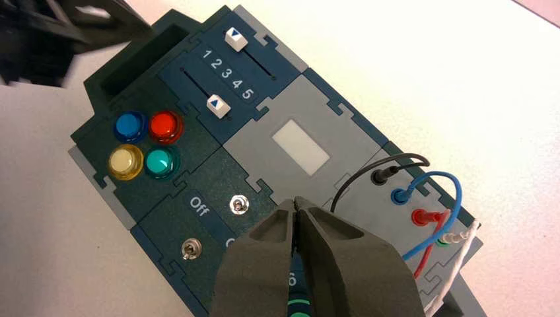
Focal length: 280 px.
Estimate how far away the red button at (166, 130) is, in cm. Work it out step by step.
Actual size ~ 3.0 cm
Edges: (166, 110), (166, 144)
Size in pixels = 144 - 110 = 34 px
Distance from the camera = focal length * actual size / size in pixels = 280 * 3.0 / 34 = 24.7 cm
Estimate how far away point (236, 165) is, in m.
0.25
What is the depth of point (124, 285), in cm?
31.3
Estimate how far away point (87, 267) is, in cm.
31.9
